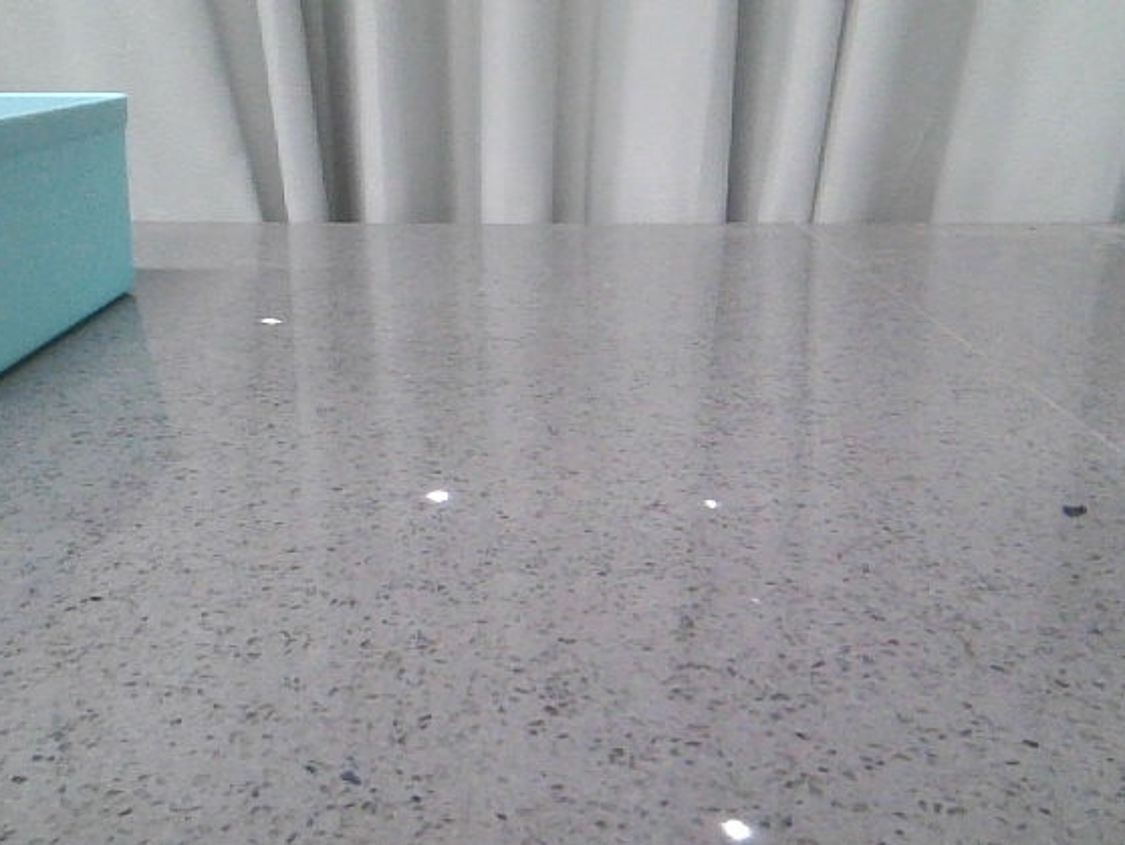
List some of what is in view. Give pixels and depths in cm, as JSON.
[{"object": "grey pleated curtain", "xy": [246, 111], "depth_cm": 78.8}]
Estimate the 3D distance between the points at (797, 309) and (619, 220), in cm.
15.5
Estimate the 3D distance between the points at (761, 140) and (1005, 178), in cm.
19.8
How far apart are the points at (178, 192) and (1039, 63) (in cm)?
65.5
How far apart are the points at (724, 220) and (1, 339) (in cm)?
54.7
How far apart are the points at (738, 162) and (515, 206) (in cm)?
18.1
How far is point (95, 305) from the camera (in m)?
0.49
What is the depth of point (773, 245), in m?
0.75
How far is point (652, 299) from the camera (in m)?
0.78
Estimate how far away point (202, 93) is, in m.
0.71
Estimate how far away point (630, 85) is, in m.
0.74
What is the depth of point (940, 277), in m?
0.83
